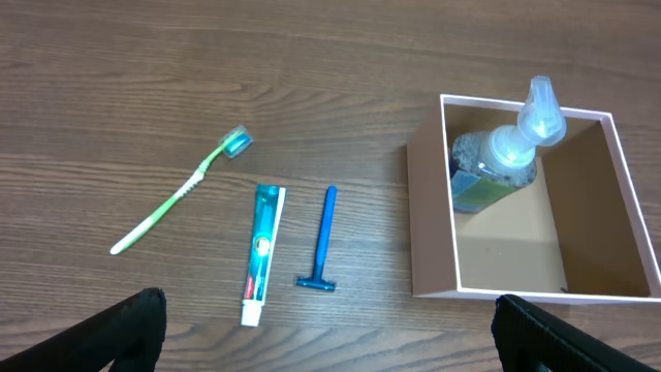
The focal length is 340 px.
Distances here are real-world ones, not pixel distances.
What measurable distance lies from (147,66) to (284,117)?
186 millimetres

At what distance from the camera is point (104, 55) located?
0.42 m

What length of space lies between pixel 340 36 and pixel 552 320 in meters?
0.47

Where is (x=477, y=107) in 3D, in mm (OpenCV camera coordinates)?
(149, -81, 341)

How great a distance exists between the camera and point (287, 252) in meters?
0.36

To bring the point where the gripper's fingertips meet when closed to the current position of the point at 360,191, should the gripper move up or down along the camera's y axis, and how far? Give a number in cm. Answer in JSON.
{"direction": "up", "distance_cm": 2.8}

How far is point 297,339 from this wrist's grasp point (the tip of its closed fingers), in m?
0.26

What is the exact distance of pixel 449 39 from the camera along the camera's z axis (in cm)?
49.6

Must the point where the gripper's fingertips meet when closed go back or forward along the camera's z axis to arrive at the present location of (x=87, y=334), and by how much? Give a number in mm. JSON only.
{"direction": "back", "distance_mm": 29}

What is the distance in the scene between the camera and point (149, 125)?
0.39 metres

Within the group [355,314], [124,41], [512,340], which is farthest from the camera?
[124,41]

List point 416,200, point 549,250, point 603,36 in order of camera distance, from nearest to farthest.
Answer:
1. point 416,200
2. point 549,250
3. point 603,36

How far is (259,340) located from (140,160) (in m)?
0.23

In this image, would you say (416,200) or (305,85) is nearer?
(416,200)

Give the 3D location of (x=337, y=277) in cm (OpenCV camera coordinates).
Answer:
(0.6, 9.5, 35.5)

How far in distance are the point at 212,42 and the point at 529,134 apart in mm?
395

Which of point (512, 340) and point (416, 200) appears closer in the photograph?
point (512, 340)

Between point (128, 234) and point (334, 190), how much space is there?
0.717ft

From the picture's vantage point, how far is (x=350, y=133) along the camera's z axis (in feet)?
1.37

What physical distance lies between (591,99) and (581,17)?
16.8 centimetres

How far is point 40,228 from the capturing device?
1.105 feet

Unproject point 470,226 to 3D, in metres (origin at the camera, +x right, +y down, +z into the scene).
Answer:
(0.163, 0.047, 0.392)

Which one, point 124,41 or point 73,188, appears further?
point 124,41

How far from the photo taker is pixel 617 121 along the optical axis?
0.48 metres

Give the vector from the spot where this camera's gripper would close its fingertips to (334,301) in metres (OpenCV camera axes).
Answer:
(0.003, 0.084, 0.251)

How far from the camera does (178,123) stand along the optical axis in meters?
0.40

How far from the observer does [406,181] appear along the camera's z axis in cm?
40.4
